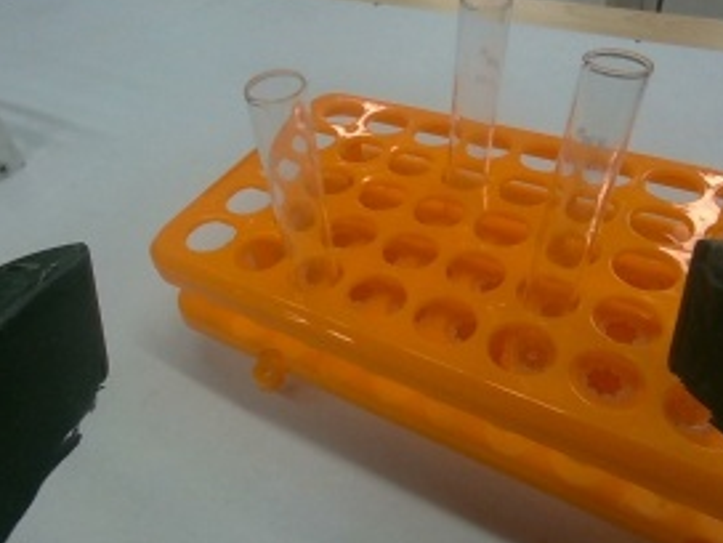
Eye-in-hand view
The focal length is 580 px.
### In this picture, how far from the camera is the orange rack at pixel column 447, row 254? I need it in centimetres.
around 18.4 centimetres

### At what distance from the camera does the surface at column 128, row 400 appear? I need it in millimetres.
around 215 millimetres

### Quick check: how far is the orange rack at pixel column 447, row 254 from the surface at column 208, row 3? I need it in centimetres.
around 42.7 centimetres

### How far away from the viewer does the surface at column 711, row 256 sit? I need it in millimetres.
around 79 millimetres

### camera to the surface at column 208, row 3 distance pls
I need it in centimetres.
around 50.4 centimetres

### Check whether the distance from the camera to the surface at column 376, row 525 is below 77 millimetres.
no

